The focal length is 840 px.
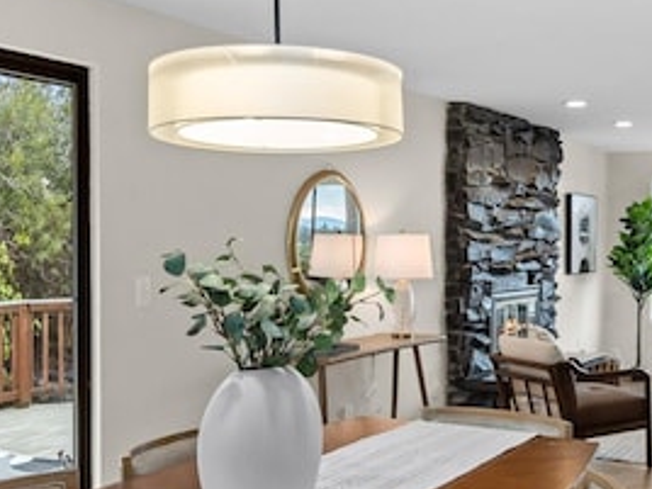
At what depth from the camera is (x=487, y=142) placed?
6.15m

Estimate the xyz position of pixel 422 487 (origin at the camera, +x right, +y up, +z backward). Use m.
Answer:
(0.24, -0.59, -2.02)

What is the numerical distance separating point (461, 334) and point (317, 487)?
393 cm

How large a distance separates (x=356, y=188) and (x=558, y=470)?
10.2ft

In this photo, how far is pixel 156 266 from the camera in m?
3.73

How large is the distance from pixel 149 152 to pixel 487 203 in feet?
10.2

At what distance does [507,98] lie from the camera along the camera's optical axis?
18.8ft

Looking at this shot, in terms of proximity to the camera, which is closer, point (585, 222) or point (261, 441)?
point (261, 441)

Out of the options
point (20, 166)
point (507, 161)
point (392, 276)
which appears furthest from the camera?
point (507, 161)

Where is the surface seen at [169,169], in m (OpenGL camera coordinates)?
(-0.69, 0.34, -3.84)

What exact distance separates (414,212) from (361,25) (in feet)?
6.36

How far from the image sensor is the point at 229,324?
1717mm

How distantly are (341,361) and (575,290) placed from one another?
4.20m

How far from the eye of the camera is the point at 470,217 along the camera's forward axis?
5906 mm

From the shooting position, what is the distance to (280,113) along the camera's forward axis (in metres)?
1.63

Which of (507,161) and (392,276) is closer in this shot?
(392,276)

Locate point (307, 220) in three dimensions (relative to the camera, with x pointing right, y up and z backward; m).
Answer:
(-0.09, 0.13, -4.74)

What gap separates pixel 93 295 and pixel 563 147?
5356 mm

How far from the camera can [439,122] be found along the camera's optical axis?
581 centimetres

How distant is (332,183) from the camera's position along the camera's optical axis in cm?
489

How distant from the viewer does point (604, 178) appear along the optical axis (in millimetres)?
8807

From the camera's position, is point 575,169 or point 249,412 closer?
point 249,412

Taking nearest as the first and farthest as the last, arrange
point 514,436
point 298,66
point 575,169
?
1. point 298,66
2. point 514,436
3. point 575,169
